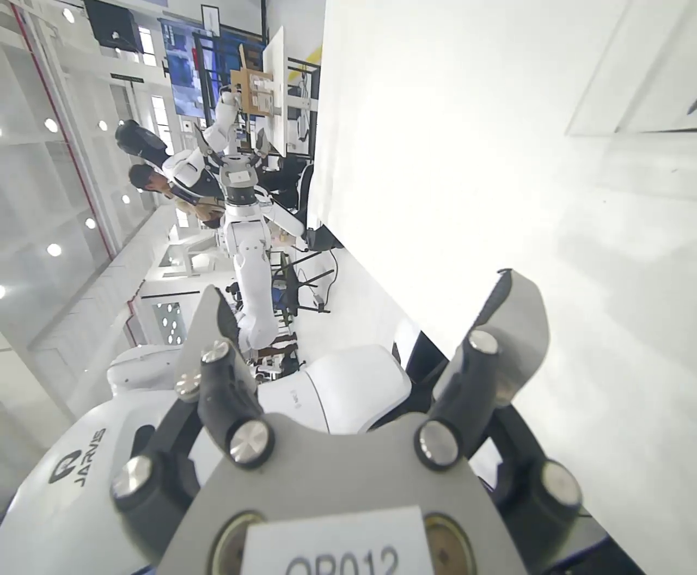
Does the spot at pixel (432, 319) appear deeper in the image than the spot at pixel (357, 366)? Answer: Nope
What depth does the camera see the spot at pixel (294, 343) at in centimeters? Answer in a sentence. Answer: The range from the camera to the spot at pixel (294, 343) is 458 centimeters.
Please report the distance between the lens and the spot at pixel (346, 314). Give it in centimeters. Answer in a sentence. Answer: The spot at pixel (346, 314) lies at roughly 240 centimeters from the camera.
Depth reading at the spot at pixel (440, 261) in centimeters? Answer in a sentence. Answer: Judging by eye, the spot at pixel (440, 261) is 28 centimeters from the camera.
